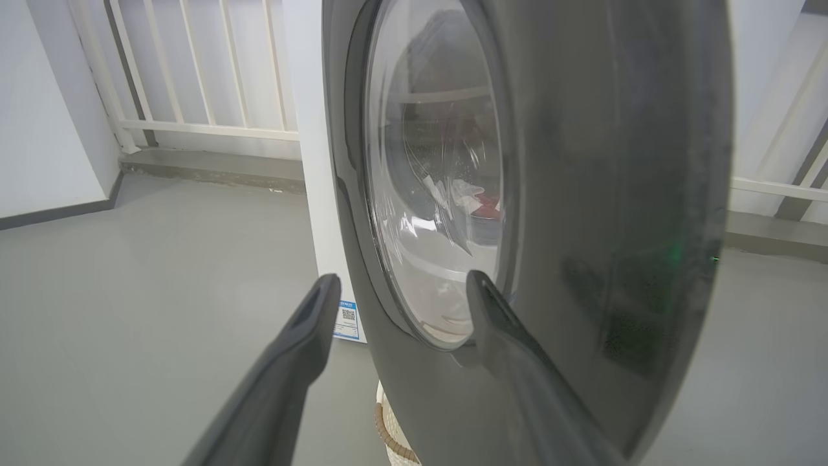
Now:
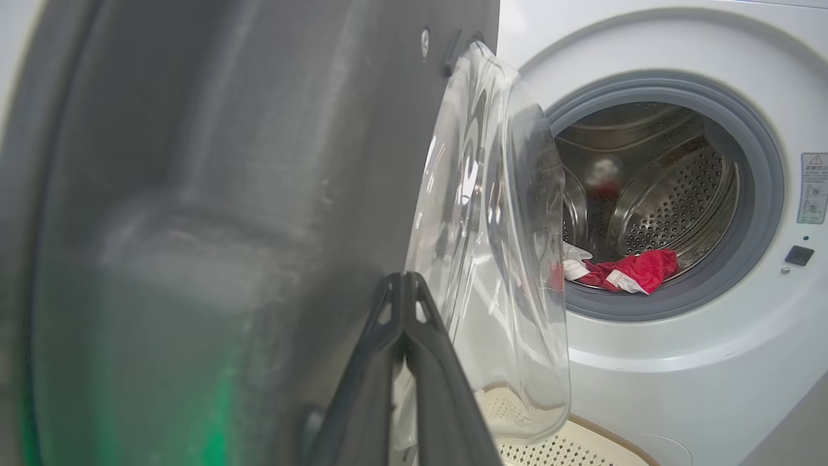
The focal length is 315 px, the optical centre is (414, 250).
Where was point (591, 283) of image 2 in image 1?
[484, 214]
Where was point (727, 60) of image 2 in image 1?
out of view
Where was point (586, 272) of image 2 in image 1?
[479, 205]
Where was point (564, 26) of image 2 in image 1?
out of view
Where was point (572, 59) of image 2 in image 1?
out of view
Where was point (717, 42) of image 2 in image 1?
out of view
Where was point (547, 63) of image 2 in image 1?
out of view
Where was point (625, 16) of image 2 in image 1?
out of view
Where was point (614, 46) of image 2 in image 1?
out of view
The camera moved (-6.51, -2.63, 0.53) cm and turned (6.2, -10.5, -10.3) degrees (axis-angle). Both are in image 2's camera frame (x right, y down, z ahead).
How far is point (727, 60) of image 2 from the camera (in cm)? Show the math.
Same point in image 1: out of view, so can't triangulate
Depth by eye ≈ 32.1 cm
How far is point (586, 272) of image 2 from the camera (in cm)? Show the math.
Same point in image 1: (479, 205)
Lens distortion: small
Without the rotation = (479, 205) rotated by (-6.2, 10.5, 10.3) degrees = (546, 256)
Parallax in x = 546 - 586 = -40 px
Pixels from centre = 546 - 414 = 132 px
Depth = (focal length · move right - pixels from centre · move ahead) / parallax = (315 · (-6.51) - 132 · 0.53) / (-40) = (-2050.65 - 69.96) / (-40) = -2120.61 / (-40) = 53.0 cm
